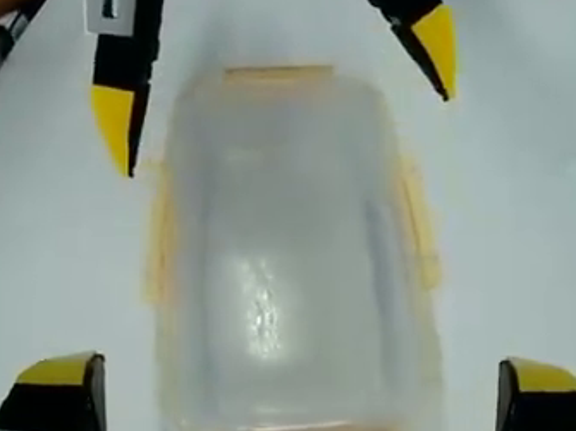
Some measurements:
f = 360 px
Query: How far is point x=430, y=148 away from the container seen at x=281, y=267?
Result: 14.0 cm
Query: If I'm looking through this camera, how far away is the container seen at x=281, y=267?
Result: 21.1 cm
Query: How far is point x=569, y=200 from me, looking through this camera?
Result: 23.6 cm
Query: Find the distance between point x=330, y=428 and the camera.
Result: 17.1 cm
Query: Is it the case that point x=367, y=189 lies farther from the camera than point x=353, y=40?
Result: nope
Query: What's the range from the camera to point x=430, y=148?
Result: 25.1 cm
Query: From where this photo was taken, how far away is point x=453, y=320?
Result: 19.7 cm
Query: Camera distance of point x=399, y=337?
Result: 19.3 cm
